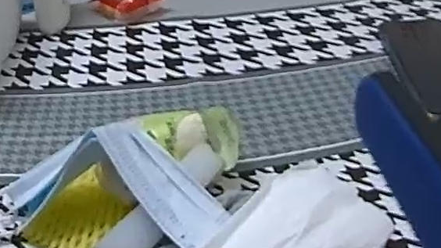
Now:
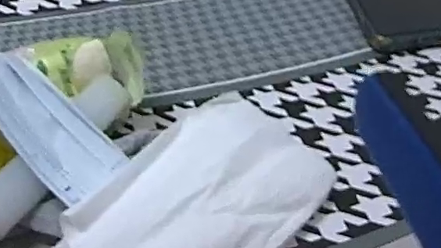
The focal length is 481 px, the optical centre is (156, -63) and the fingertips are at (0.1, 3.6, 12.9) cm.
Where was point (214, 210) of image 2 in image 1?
out of view
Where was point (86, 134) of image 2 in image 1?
[195, 193]
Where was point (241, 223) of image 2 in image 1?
out of view
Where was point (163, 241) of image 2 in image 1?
out of view
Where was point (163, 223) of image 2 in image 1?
out of view
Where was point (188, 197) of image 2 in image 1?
[281, 242]
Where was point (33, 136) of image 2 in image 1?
[154, 193]
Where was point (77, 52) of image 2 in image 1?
[180, 124]
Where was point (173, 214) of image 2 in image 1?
out of view
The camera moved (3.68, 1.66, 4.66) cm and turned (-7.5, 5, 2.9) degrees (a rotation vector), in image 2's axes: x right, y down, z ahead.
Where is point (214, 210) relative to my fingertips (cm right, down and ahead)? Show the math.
In image 1: out of view, so can't triangulate
Estimated depth ≈ 16.7 cm
Right of the camera ≈ 2.3 cm
Down from the camera ≈ 10.8 cm
From the fingertips = (right, down, depth) - fingertips = (2.3, 10.8, 16.7) - (0.1, 3.6, 12.9) = (2.2, 7.2, 3.8) cm
Would the fingertips close on that exact spot? no
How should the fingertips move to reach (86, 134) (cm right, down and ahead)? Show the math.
In image 1: (195, 193)
Lens distortion: too large to triangulate
Estimated depth ≈ 19.6 cm
Right of the camera ≈ -3.1 cm
Down from the camera ≈ 8.6 cm
From the fingertips = (right, down, depth) - fingertips = (-3.1, 8.6, 19.6) - (0.1, 3.6, 12.9) = (-3.2, 5.0, 6.7) cm
Would the fingertips close on that exact spot? no
